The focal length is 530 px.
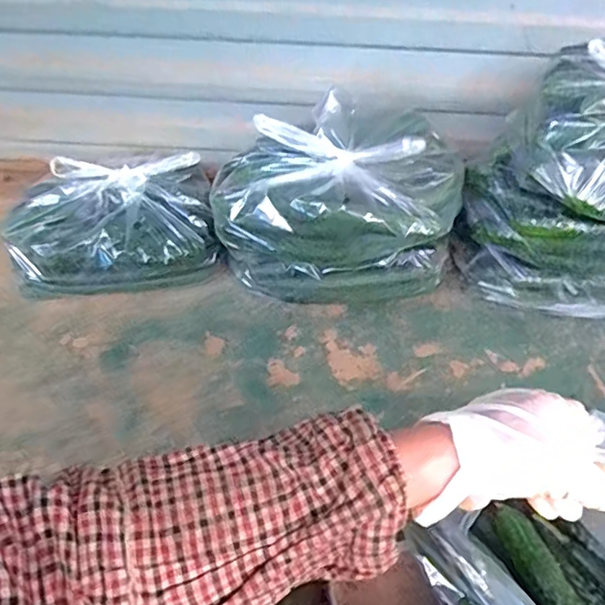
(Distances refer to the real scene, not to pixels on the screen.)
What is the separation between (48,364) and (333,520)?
81.4cm

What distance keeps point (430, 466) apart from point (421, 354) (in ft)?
2.17

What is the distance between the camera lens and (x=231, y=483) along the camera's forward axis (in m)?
0.26

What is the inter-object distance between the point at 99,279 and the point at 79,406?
0.21 metres

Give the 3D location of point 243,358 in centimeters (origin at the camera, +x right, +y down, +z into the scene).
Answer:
(-10.2, 9.7, 91.9)

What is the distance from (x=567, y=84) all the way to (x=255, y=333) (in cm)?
61.3

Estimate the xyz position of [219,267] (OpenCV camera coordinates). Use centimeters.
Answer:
(-15.8, -6.7, 101.9)

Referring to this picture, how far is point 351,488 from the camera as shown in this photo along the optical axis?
24.3 centimetres

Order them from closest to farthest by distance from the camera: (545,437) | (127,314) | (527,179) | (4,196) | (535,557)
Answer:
(545,437) → (535,557) → (527,179) → (127,314) → (4,196)

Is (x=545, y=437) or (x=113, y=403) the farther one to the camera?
(x=113, y=403)

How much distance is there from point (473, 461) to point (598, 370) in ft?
2.53

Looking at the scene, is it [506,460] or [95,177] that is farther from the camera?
[95,177]

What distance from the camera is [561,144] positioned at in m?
0.71

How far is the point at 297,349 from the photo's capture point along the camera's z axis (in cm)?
92.9

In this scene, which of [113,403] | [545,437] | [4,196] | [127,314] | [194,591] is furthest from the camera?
[4,196]

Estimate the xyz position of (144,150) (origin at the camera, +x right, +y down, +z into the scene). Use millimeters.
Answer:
(-366, -351, 1227)

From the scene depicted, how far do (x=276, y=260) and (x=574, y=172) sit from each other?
0.45m

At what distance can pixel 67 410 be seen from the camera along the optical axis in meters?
0.88

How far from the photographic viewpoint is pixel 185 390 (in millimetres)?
890

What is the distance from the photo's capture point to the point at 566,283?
0.86m

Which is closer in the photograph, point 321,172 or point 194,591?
point 194,591

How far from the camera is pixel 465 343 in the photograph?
92.2cm

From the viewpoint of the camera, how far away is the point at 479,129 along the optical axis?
3.187 feet
